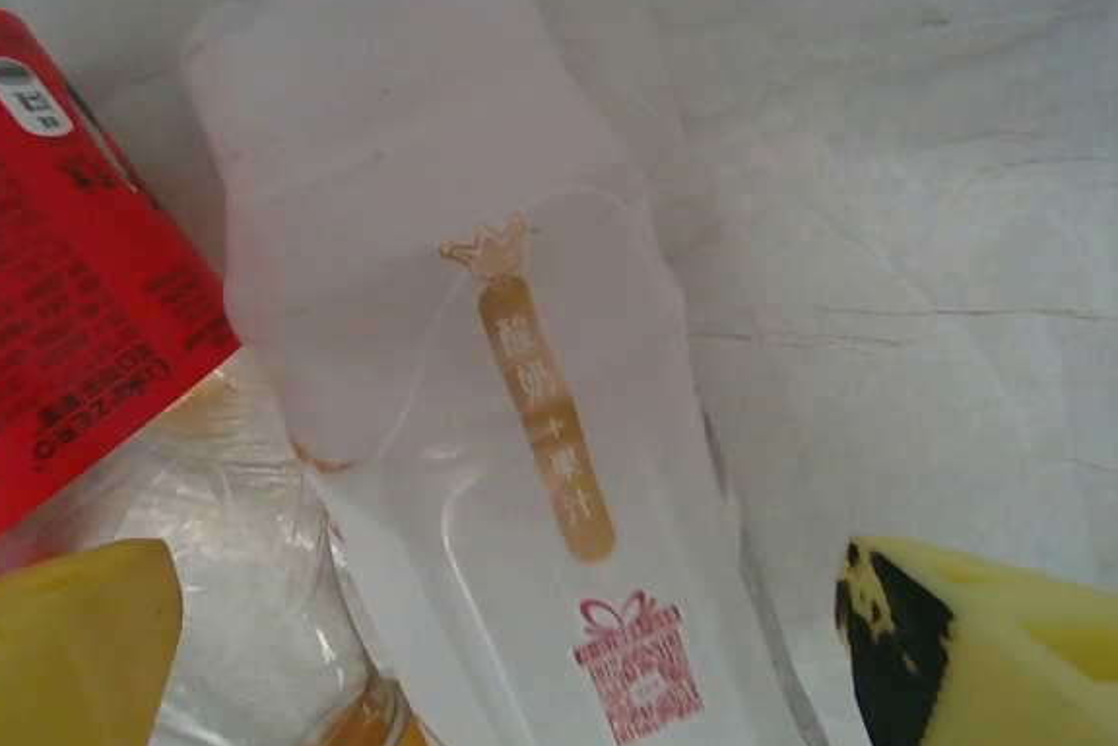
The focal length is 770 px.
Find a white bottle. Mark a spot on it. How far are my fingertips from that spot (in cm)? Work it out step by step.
Where the fingertips would meet: at (505, 578), depth ≈ 9.3 cm
White bottle: at (453, 296), depth ≈ 9.0 cm
Forward = object depth − fingertip depth = 9.0 − 9.3 = -0.3 cm
Right of the fingertips ≈ -0.6 cm
Down from the fingertips ≈ -3.4 cm
Straight-line distance = √(forward² + right² + down²) = √((-0.3)² + (-0.6)² + (-3.4)²) = 3.5 cm
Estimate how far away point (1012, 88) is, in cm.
14.6
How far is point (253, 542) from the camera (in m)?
0.159
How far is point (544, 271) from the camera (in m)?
0.092
